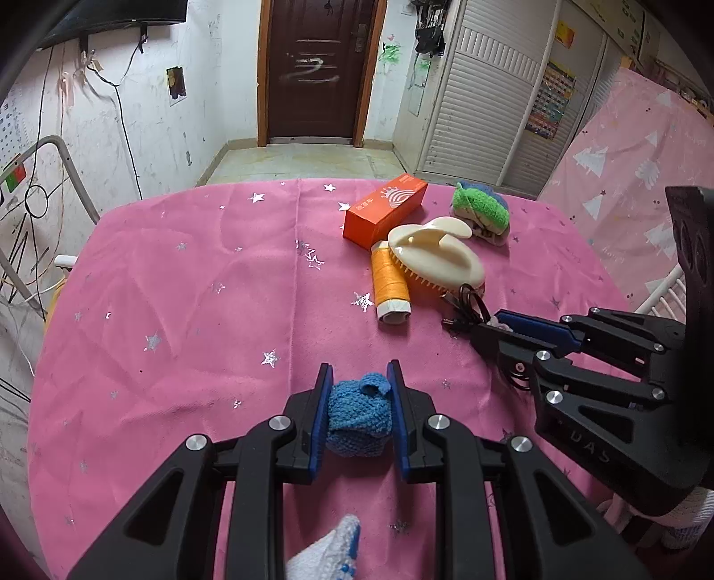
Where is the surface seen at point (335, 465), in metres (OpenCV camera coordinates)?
(-0.010, 0.069, 0.103)

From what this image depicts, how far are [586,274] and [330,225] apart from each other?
10.88 inches

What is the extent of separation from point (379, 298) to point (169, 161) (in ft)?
4.808

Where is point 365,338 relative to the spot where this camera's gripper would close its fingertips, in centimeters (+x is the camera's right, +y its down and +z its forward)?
(0.4, -1.7, 1.4)

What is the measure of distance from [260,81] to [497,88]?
1.700m

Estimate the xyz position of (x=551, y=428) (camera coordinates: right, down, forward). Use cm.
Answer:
(7.5, 4.9, 7.9)

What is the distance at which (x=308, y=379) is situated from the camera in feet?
0.411

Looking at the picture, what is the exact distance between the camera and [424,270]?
15.4 centimetres

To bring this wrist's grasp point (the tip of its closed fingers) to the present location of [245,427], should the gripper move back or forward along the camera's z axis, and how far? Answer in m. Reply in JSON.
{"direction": "back", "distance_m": 0.024}

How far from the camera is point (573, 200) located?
3.656 feet

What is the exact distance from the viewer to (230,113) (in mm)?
1631

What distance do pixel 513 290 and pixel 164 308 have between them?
9.49 inches

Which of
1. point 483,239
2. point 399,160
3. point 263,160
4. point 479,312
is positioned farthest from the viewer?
point 399,160

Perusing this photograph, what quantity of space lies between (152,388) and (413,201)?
0.726 feet

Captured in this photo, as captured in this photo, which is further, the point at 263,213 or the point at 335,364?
the point at 263,213

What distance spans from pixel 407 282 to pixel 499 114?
6.533ft

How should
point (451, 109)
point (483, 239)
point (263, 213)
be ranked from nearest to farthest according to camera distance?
point (263, 213) → point (483, 239) → point (451, 109)

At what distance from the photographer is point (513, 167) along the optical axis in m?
1.757

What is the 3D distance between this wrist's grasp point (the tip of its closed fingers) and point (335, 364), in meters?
0.012

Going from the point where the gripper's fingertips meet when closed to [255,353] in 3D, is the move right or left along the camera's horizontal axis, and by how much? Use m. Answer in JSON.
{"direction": "left", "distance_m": 0.051}

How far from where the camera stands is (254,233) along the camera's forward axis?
17.9 centimetres

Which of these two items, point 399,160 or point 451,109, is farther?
point 399,160

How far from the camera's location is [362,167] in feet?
6.004

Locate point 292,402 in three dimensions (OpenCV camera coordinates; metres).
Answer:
(-0.024, 0.035, 0.091)

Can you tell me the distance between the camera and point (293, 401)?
0.300ft

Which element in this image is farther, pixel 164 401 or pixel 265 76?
pixel 265 76

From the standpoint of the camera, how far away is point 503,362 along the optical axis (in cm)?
12.1
